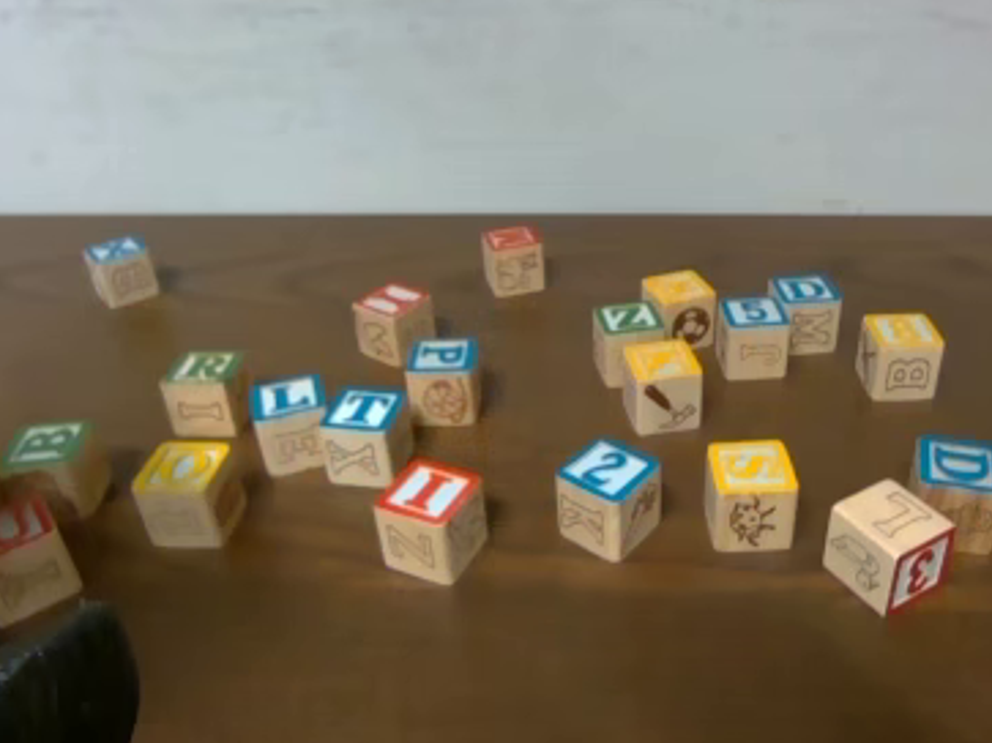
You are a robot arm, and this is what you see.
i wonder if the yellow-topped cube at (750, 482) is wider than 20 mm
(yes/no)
Yes
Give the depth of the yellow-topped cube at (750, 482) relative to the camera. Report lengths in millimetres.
321 mm
